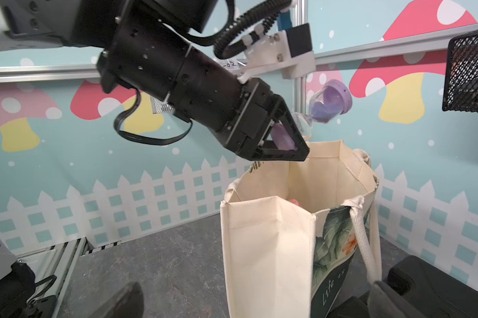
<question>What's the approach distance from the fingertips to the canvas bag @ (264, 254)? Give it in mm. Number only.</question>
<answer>147</answer>
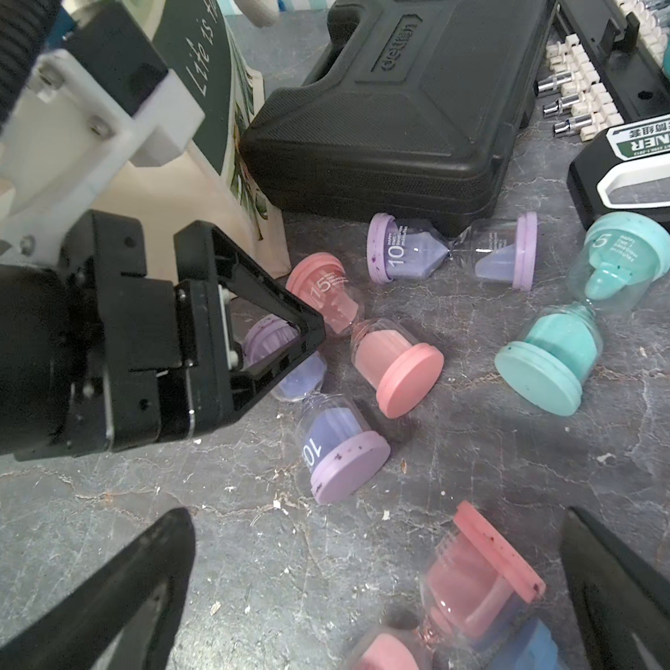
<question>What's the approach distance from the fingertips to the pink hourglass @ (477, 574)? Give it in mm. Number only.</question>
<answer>30</answer>
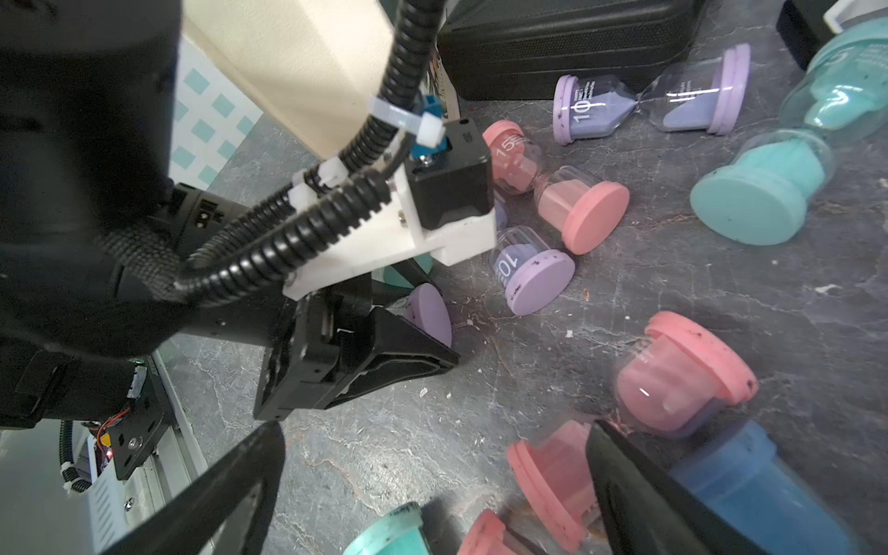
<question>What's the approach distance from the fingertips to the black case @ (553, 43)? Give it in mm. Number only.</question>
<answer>208</answer>
